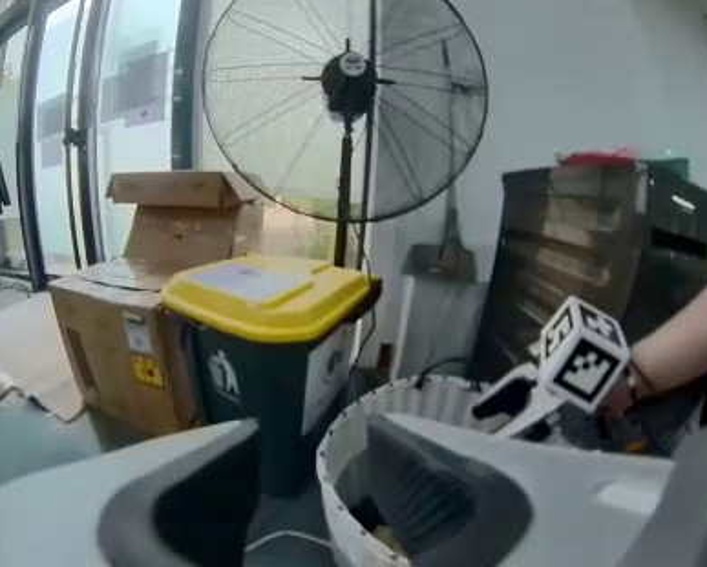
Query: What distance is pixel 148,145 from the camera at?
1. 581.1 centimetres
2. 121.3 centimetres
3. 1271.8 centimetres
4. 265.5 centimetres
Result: 2
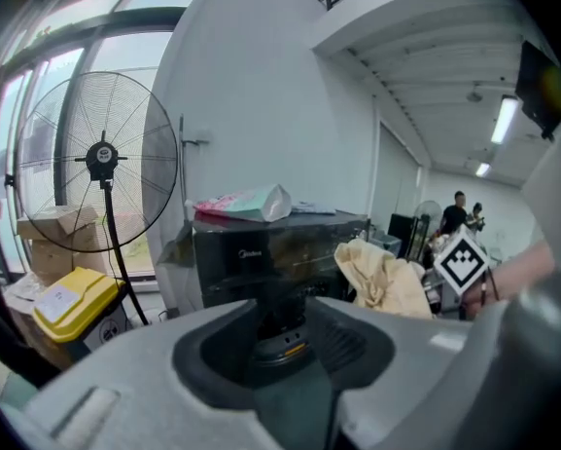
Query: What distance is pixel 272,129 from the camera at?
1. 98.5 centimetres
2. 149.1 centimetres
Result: 1
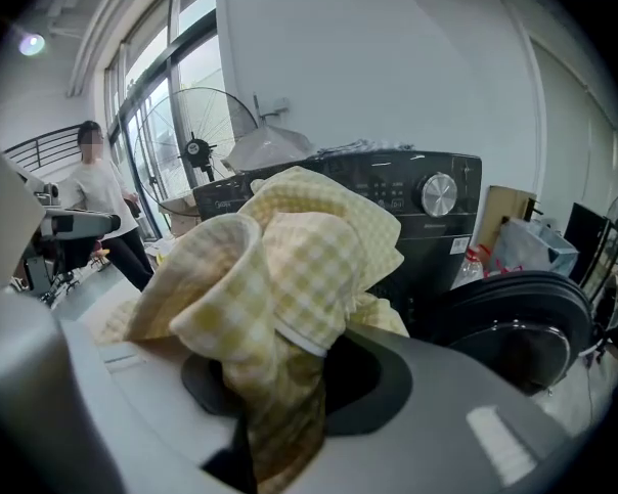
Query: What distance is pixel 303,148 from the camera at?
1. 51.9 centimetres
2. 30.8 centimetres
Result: 2
